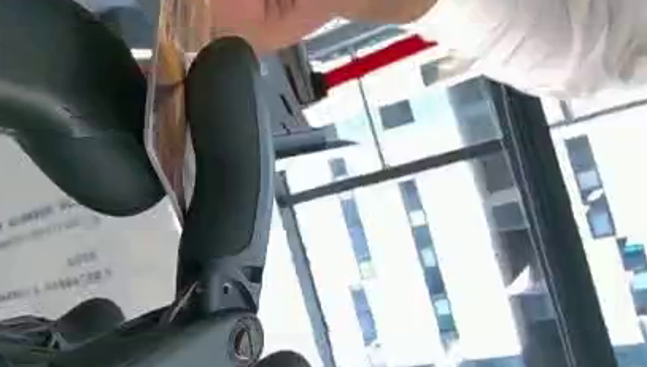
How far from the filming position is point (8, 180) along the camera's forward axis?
3129 mm

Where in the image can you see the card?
[175, 37]

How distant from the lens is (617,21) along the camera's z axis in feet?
2.352

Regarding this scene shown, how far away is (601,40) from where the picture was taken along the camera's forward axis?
2.387 ft

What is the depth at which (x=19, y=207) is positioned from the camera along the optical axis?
3.117 m

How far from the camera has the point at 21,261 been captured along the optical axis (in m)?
3.121
